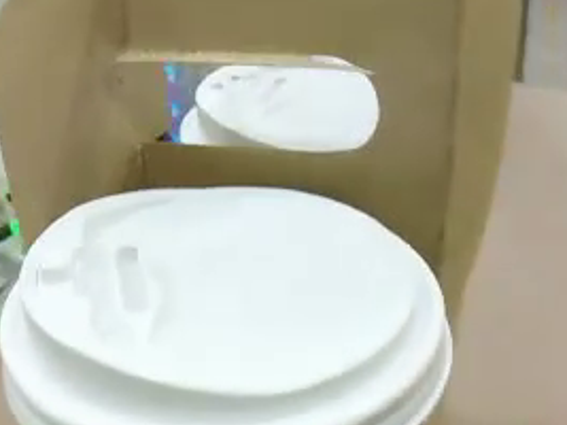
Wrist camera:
### Along the viewing direction, how far away is the surface at (164, 324)? Round it.
12cm

### Along the viewing direction, how far away is the surface at (487, 100)? Round it.
19cm

### Along the viewing direction, how far away is the surface at (35, 296)? Round it.
13cm

### Along the viewing direction, how far away is the surface at (415, 211)? Round it.
20cm

### Along the viewing direction, how far away is the surface at (289, 328)? Round it.
12cm

### Along the viewing direction, how far away is the surface at (368, 338)? Round it.
12cm

